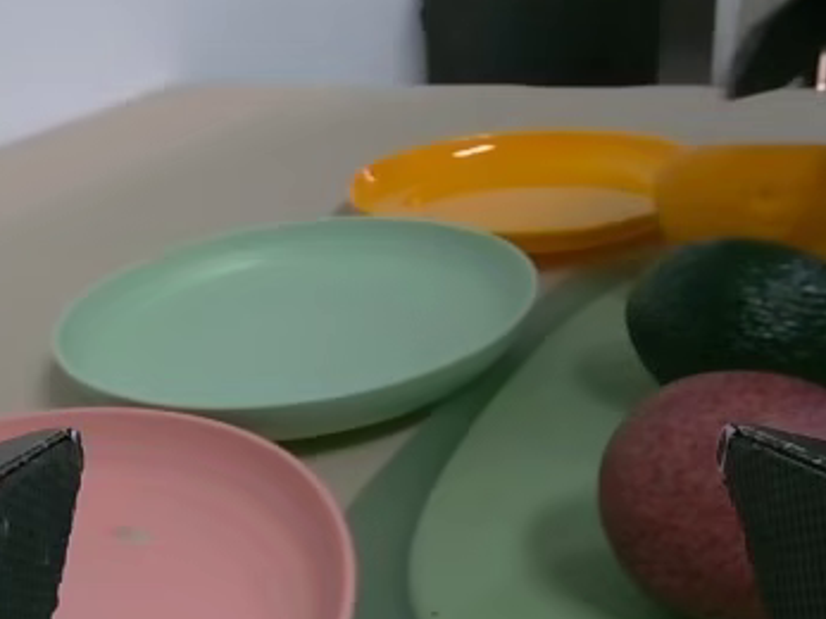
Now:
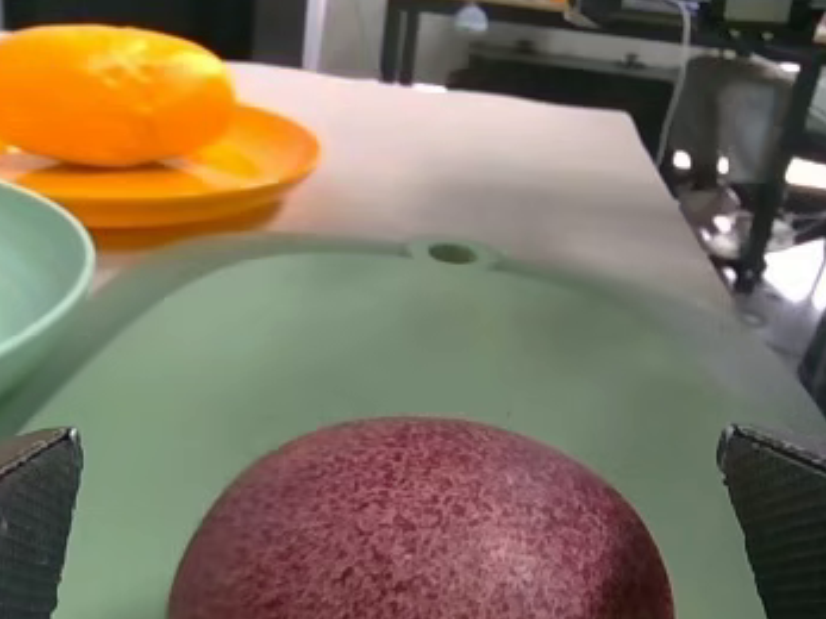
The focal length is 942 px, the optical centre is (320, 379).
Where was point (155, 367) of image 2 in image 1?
[582, 355]
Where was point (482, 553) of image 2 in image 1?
hidden
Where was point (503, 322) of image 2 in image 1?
out of view
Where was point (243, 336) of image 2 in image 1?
hidden
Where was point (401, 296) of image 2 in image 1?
hidden
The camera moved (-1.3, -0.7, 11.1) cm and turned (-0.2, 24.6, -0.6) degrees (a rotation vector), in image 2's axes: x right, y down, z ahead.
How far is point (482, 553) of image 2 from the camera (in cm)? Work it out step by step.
Match in image 1: hidden, so can't triangulate
Depth ≈ 10.1 cm
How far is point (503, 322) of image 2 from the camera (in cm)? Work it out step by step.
Match in image 1: out of view, so can't triangulate
Depth ≈ 29.1 cm
